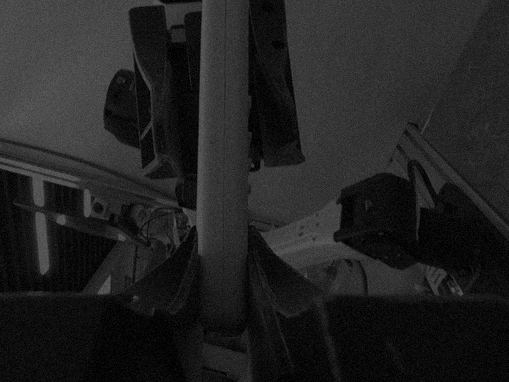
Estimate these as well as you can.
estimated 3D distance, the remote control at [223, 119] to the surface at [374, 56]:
22.3 in.
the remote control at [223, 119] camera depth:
4.3 in.
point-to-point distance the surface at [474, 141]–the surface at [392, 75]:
8.3 in.
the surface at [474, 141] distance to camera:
17.7 in.
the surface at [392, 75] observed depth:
23.9 in.
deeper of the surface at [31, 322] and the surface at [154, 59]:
The surface at [154, 59].
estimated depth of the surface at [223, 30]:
4.5 in.
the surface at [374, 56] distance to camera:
23.4 in.
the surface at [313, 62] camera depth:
23.9 in.
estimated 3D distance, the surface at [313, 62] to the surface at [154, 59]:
19.2 in.
